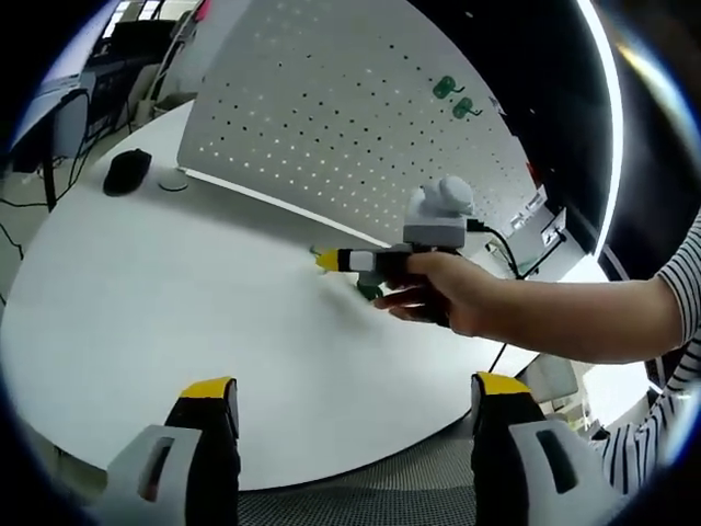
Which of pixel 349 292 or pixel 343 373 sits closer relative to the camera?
pixel 343 373

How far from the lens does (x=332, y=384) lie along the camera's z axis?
219 mm

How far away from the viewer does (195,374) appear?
0.144 meters

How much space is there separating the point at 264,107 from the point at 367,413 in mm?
393

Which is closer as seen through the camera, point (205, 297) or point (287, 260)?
point (205, 297)

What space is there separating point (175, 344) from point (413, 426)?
0.275 m

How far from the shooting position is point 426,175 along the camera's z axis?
376 millimetres

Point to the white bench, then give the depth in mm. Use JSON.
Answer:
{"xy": [164, 307], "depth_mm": 158}

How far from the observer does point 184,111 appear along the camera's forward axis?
1.206ft

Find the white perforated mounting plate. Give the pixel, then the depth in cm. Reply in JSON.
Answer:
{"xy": [329, 110], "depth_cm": 26.0}

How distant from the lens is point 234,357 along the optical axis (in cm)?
17.7

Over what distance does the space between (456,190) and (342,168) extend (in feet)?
0.658

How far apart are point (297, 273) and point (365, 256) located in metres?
0.101

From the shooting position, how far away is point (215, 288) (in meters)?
0.207

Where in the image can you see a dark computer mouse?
(126, 170)

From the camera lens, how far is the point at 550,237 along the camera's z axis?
1.594 m

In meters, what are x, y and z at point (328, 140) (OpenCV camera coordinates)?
(-0.035, -0.187, 0.297)

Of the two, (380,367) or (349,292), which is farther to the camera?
(349,292)

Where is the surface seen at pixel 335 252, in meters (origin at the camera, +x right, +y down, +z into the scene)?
(-0.019, -0.021, 0.265)

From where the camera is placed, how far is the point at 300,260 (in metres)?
0.313
